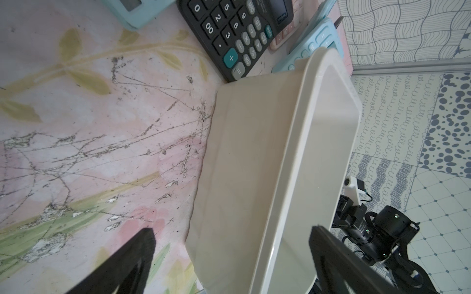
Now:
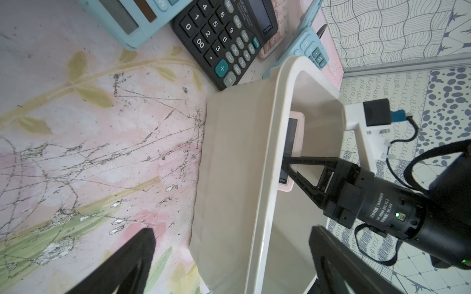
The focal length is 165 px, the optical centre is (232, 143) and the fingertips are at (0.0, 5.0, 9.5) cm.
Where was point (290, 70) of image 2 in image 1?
[320, 64]
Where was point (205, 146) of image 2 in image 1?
[211, 141]
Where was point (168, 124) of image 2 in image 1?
[171, 116]
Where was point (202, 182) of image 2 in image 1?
[205, 178]
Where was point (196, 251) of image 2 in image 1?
[193, 247]
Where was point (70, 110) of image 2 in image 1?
[62, 95]
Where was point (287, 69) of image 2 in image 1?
[317, 62]
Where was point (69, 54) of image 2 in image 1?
[61, 31]
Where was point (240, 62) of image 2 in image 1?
[250, 53]
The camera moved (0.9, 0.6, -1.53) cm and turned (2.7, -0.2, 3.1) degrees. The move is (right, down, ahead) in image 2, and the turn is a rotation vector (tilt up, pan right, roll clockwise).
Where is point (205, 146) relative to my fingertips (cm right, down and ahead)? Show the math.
Same point in image 1: (211, 141)
Lens distortion: small
With the camera's turn undone = (211, 141) rotated by (-2.7, 0.2, -3.1) degrees = (212, 150)
Parallax in x = 212 - 205 = 7 px, too small to triangulate
Estimated depth ≈ 24.9 cm
Right of the camera = (x - centre x) · depth / focal length = (205 - 232) · 24.9 / 165 = -4.1 cm
Down from the camera = (y - centre y) · depth / focal length = (146 - 143) · 24.9 / 165 = 0.5 cm
From the fingertips = (right, down, depth) - fingertips = (-4.1, 0.5, 24.9) - (0.0, 5.0, 9.5) = (-4.1, -4.5, 15.4) cm
Between the fingers? no
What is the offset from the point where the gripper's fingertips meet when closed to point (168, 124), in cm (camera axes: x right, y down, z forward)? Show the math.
Same point in image 1: (171, 116)
Lens distortion: small
With the camera's turn undone = (171, 116) rotated by (-2.7, 0.2, -3.1) degrees = (171, 127)
Parallax in x = 171 - 168 = 3 px, too small to triangulate
Estimated depth ≈ 21.7 cm
Right of the camera ≈ -8.4 cm
Down from the camera ≈ -2.3 cm
From the fingertips = (right, down, depth) - fingertips = (-8.4, -2.3, 21.7) - (0.0, 5.0, 9.5) = (-8.4, -7.3, 12.2) cm
Between the fingers? no
